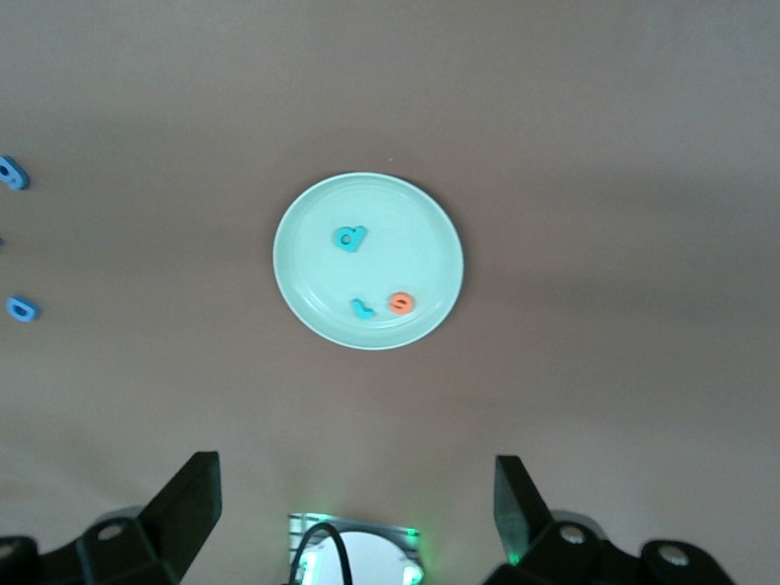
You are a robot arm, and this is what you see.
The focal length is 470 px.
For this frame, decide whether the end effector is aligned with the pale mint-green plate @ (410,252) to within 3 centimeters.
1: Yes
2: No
2: No
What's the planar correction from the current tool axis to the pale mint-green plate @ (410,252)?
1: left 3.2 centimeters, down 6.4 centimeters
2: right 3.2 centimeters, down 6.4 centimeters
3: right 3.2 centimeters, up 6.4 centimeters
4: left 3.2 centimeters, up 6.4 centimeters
3: right 3.2 centimeters, up 6.4 centimeters
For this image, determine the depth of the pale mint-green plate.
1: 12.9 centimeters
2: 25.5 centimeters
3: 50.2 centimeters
3: 50.2 centimeters
